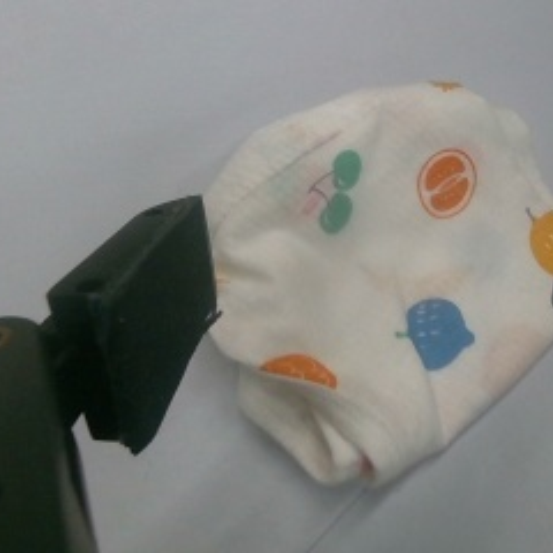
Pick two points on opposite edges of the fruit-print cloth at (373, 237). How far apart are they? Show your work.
Physical size ≈ 13.4 cm
Endpoints: (323, 106), (452, 439)
Size in pixels = √((452 - 323)² + (439 - 106)²) = 357 px
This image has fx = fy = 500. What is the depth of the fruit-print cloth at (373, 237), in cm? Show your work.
Depth = focal length × physical size / size in pixels = 500 × 13.4 / 357 = 18.8 cm
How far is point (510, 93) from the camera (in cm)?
26.1
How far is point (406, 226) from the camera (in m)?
0.200
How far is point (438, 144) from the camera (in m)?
0.205
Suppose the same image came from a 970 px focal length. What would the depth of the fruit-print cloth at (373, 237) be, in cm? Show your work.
Depth = focal length × physical size / size in pixels = 970 × 13.4 / 357 = 36.4 cm
